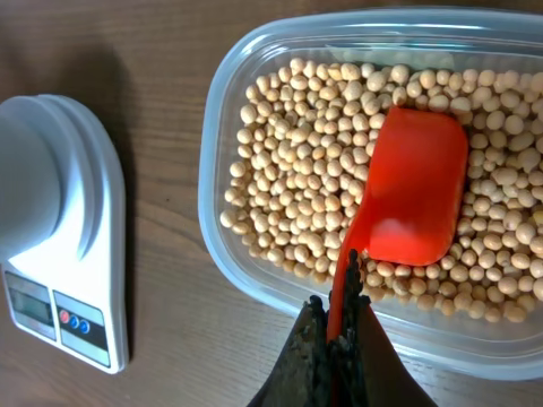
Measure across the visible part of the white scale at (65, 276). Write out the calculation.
Real size ≈ 22.0 cm
Edge pixels: (56, 96), (69, 353)
Size in pixels = √((69 − 56)² + (353 − 96)²) = 257 px
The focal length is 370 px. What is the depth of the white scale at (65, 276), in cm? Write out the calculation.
Depth = focal length × real size ÷ size in pixels = 370 × 22.0 ÷ 257 = 31.7 cm
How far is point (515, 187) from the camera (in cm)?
13.6
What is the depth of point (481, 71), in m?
0.133
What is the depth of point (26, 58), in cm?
33.2
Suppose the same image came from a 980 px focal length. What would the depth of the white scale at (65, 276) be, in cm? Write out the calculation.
Depth = focal length × real size ÷ size in pixels = 980 × 22.0 ÷ 257 = 83.9 cm
